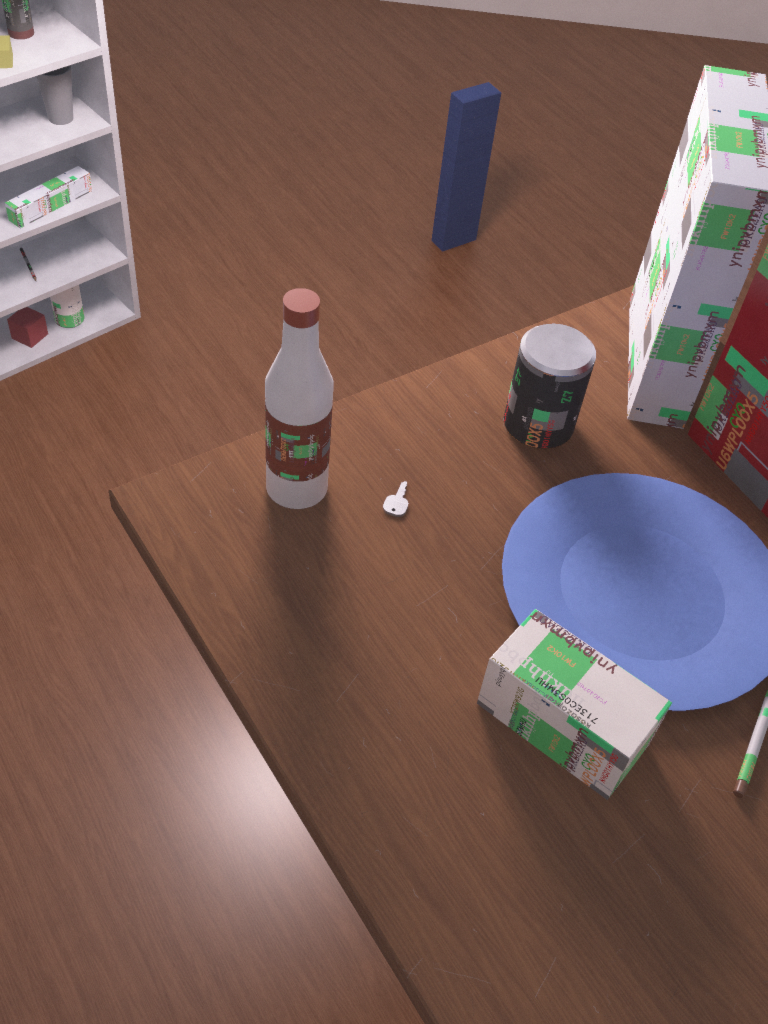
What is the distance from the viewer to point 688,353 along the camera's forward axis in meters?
1.088

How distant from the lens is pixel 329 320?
8.569ft

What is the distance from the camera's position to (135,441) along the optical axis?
2.323m

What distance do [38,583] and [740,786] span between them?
151.2cm

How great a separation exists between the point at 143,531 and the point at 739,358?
0.586m

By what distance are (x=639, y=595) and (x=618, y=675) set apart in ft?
0.510

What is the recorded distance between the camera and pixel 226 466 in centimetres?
108.4

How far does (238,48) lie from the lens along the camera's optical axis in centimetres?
336.6

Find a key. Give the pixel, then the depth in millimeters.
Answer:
(396,502), 1067 millimeters

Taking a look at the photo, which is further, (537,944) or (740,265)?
(740,265)

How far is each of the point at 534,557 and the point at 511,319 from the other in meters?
1.722

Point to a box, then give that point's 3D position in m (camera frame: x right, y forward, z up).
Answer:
(571, 702), at (0.146, 0.862, -0.149)

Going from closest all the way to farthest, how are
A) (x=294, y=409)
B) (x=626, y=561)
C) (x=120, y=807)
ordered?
(x=294, y=409) → (x=626, y=561) → (x=120, y=807)

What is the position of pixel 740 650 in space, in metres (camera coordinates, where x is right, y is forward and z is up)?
(0.316, 0.980, -0.123)

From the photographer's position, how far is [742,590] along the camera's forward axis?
1025 mm

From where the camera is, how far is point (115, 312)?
8.369 ft

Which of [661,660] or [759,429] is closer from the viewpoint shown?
[661,660]

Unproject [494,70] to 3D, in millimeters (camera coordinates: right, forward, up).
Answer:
(340, 3401, 1359)

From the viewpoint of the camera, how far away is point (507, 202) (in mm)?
2968
